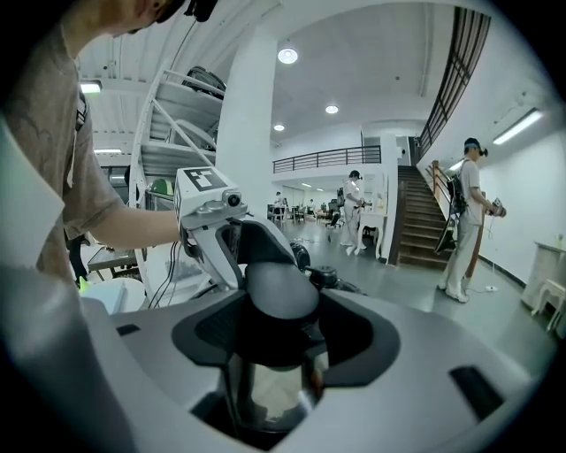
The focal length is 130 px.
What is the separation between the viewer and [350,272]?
1.636 meters

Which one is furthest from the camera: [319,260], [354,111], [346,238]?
[354,111]

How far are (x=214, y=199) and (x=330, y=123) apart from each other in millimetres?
7642

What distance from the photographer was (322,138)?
5.949 metres

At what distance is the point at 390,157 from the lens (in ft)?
5.517

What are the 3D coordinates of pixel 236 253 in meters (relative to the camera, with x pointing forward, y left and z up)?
(0.182, 0.066, -0.044)

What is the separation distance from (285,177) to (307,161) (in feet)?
4.837

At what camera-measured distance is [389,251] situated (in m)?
1.730

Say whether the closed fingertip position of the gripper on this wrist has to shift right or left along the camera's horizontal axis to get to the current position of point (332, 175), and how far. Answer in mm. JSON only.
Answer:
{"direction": "right", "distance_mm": 2329}

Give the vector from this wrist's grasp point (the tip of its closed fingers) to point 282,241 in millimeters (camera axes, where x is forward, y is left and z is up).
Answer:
(65, -7, 28)

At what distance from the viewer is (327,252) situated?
240.6cm

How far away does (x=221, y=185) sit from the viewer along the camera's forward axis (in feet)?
0.580

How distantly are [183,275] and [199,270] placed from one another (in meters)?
0.120

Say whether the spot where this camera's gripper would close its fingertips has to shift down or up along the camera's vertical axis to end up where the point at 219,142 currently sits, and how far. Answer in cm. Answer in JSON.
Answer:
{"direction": "up", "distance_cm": 53.0}

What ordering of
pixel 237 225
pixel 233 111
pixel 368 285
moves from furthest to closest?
pixel 368 285 → pixel 233 111 → pixel 237 225

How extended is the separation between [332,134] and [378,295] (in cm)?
704.0

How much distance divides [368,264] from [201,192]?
2297 mm

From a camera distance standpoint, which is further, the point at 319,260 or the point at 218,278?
the point at 319,260

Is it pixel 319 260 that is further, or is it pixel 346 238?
pixel 346 238

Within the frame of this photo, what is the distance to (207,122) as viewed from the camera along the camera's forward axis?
3.126ft

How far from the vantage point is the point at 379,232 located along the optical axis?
1.962m

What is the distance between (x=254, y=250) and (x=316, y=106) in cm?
691.6

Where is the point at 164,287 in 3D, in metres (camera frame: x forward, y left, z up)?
(0.643, 0.764, -0.421)

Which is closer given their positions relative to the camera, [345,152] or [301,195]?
[345,152]

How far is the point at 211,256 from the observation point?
11.9 centimetres

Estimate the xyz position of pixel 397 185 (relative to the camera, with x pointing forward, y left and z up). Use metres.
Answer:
(1.586, -1.710, 0.563)

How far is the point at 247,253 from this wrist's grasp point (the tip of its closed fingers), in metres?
0.103
